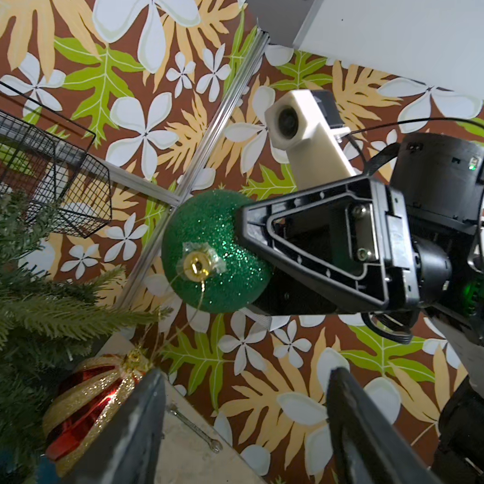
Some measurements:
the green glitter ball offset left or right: Left by 2 centimetres
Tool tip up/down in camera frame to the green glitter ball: Up
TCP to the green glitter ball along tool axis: 5 centimetres
